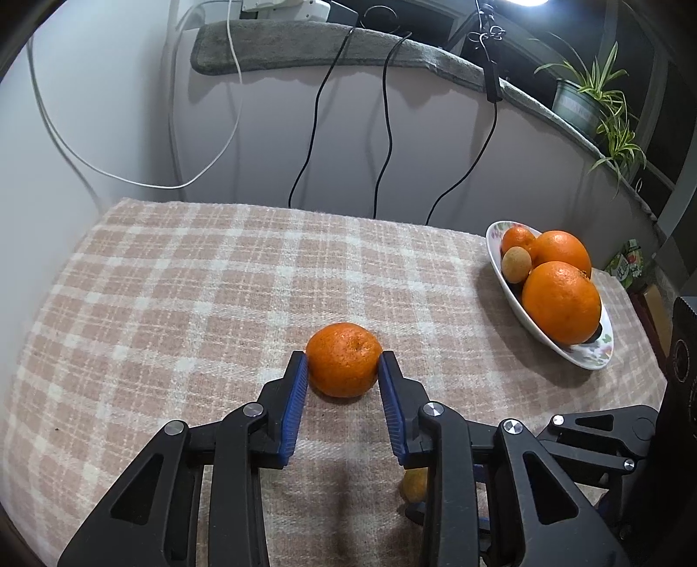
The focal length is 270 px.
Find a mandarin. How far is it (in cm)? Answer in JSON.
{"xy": [343, 358], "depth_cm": 11.6}
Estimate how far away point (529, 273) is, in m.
0.18
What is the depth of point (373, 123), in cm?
32.8
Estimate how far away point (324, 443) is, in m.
0.11
